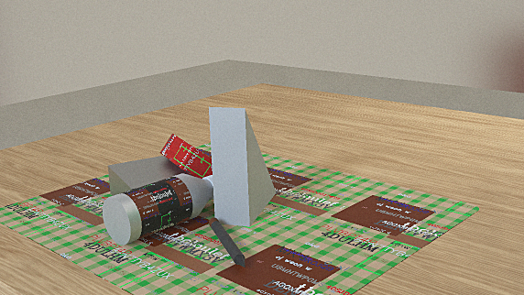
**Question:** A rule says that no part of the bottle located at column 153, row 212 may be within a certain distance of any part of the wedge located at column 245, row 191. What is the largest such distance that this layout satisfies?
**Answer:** 0.5 cm

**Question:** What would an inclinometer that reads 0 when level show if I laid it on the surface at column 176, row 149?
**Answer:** 50 degrees

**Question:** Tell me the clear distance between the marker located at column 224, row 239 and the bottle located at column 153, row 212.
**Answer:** 2.0 cm

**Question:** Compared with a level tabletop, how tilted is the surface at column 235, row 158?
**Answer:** 90 degrees

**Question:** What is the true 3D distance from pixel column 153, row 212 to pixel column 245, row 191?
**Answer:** 11.1 cm

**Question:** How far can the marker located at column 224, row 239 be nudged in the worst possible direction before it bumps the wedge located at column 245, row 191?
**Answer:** 0.6 cm

